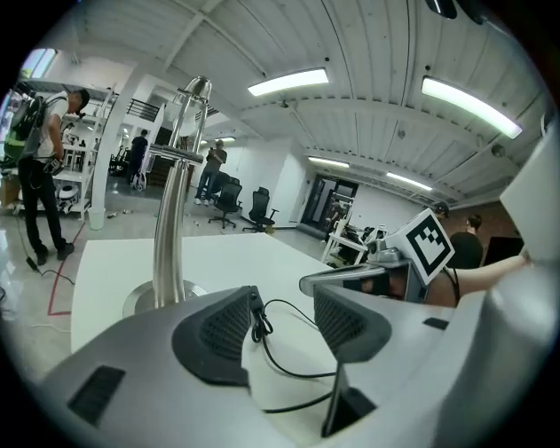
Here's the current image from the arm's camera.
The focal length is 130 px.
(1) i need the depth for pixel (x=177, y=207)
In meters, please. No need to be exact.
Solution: 0.12 m.
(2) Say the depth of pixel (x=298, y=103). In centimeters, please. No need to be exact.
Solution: 192 cm.
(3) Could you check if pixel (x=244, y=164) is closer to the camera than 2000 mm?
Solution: No.
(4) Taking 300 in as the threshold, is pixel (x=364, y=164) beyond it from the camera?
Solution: No.
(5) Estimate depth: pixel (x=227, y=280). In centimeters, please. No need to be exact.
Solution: 32 cm.
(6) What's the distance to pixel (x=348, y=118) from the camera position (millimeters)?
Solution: 1931 mm.
